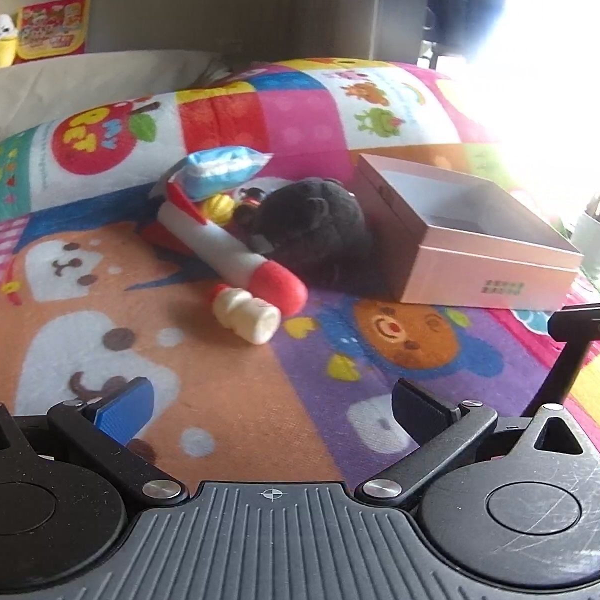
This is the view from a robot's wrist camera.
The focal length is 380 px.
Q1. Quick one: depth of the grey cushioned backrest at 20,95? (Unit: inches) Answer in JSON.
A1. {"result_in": 30}

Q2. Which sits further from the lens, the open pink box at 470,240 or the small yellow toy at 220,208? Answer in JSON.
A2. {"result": "small yellow toy"}

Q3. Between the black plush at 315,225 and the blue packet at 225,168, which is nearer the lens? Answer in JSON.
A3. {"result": "black plush"}

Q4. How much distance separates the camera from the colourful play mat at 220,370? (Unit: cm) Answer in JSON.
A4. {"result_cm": 21}

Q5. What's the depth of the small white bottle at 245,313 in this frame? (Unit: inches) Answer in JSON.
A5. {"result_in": 9}

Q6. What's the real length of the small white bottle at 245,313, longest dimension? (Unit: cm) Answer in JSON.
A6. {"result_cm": 4}

